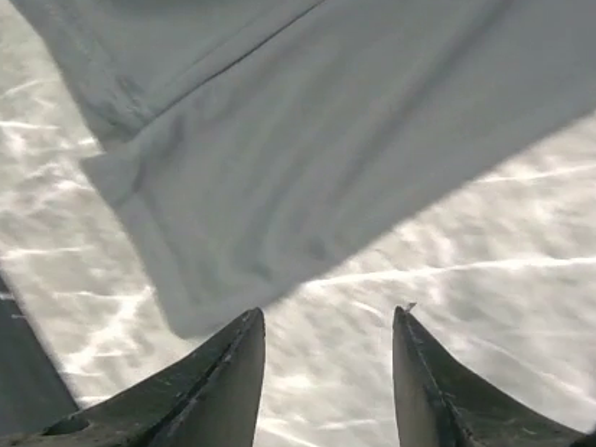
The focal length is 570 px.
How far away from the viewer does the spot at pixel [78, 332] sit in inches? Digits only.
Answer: 12.5
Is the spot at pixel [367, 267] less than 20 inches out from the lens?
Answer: Yep.
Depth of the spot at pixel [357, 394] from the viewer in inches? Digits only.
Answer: 11.2
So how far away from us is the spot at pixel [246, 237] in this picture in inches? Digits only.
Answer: 11.3
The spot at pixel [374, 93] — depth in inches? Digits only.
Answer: 10.3
